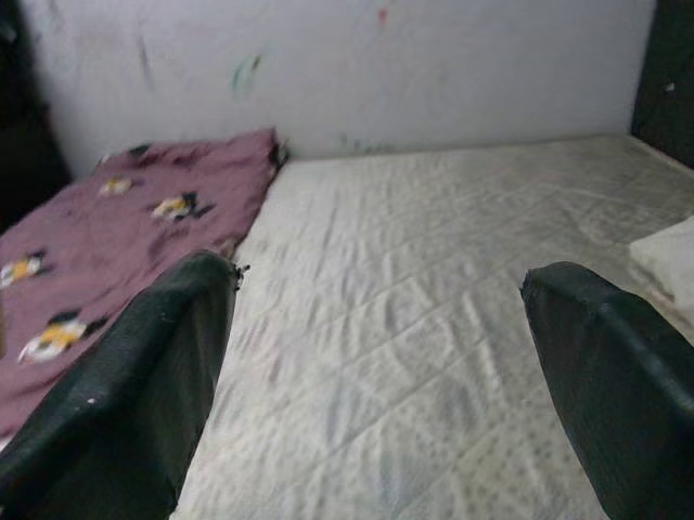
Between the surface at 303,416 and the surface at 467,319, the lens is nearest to the surface at 303,416.
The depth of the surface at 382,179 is 121.6 centimeters.
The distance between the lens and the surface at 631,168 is 109.5 centimeters.
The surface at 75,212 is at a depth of 117.9 centimeters.
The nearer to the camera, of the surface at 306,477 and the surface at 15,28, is the surface at 306,477.
